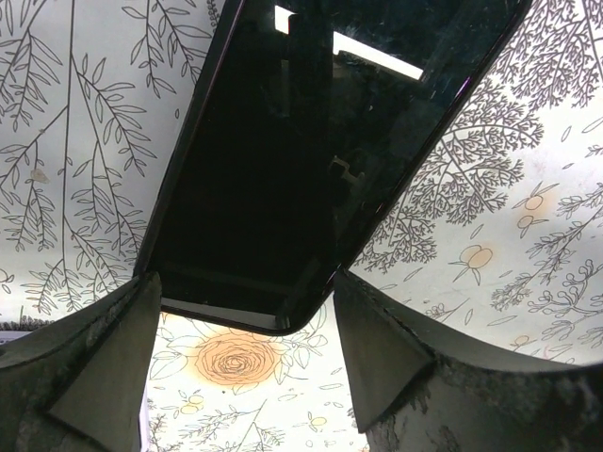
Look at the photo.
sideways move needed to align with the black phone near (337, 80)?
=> Right: 0.026 m.
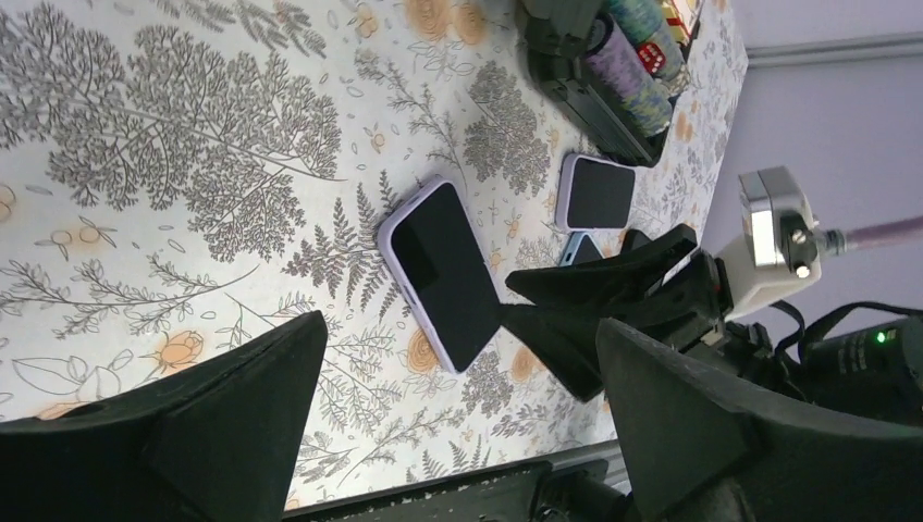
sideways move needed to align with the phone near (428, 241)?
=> Left: 0.023 m.
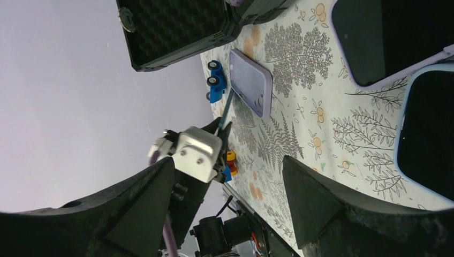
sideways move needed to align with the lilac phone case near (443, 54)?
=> Right: 0.111 m.
